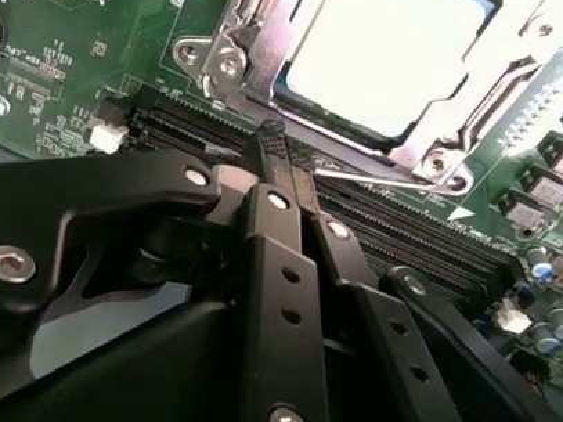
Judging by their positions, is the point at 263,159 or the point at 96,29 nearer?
the point at 263,159

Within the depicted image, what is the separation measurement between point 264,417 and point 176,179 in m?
0.055

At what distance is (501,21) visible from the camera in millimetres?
145

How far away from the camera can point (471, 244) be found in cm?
19.4

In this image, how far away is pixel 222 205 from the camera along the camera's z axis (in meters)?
0.115

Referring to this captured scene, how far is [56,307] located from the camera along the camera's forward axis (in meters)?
0.089

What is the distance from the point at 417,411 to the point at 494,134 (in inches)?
4.58

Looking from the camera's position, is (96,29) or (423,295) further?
(96,29)

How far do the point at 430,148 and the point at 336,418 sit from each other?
110 mm

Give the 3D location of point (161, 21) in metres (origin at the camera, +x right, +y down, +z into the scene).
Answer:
(-0.035, -0.055, 0.156)

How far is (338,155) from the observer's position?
17.8 cm

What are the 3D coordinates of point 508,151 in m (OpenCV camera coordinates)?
(0.069, -0.018, 0.174)

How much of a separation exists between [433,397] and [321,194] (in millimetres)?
109

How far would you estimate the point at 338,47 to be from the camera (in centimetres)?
15.0

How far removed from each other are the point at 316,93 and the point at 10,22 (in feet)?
0.312

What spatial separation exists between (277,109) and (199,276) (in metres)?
0.071

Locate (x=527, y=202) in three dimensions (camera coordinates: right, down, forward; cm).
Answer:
(7.6, -0.3, 17.8)

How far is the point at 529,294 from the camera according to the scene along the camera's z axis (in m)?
0.186

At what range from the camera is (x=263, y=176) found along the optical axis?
13.2 cm

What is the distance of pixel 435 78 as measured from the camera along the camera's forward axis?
6.07 inches

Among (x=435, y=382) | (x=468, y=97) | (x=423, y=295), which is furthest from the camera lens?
(x=468, y=97)

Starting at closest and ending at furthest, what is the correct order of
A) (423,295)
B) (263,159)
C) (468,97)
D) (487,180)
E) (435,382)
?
(435,382) → (423,295) → (263,159) → (468,97) → (487,180)

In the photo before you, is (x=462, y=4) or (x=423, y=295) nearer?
(x=423, y=295)
